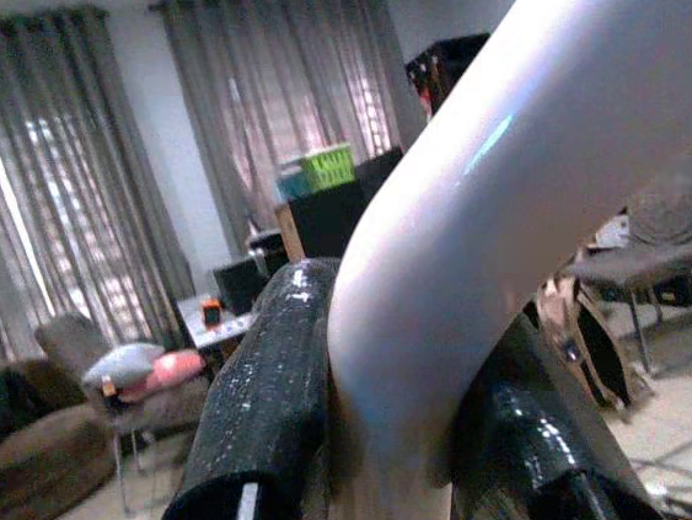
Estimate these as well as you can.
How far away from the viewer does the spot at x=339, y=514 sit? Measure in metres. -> I'd estimate 0.072 m.
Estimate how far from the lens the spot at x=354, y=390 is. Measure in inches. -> That's 2.5 in.
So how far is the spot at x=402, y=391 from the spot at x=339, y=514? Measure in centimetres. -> Around 2.4 cm, point to point.
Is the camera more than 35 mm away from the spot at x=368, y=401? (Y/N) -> Y
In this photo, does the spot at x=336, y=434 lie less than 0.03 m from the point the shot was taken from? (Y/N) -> N
